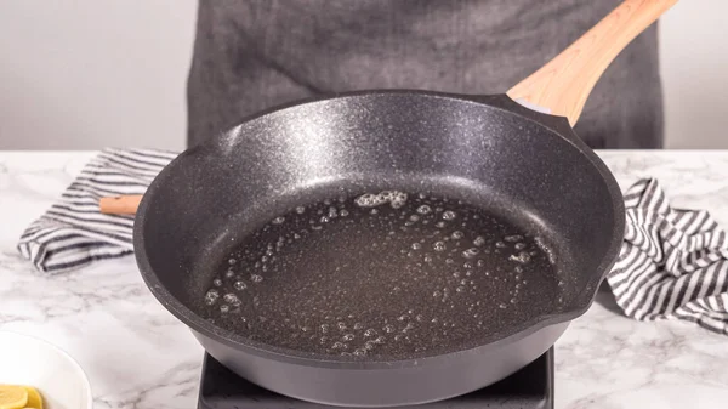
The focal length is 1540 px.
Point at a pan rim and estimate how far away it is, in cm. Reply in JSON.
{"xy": [414, 359], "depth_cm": 77.1}
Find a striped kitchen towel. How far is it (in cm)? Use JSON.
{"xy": [83, 215], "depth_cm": 106.4}
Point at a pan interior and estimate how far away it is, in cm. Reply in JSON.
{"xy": [351, 170], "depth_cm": 102.2}
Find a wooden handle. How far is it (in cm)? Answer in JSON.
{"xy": [120, 204], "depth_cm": 104.4}
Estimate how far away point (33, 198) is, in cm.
111.4
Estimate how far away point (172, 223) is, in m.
0.927
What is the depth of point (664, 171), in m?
1.111
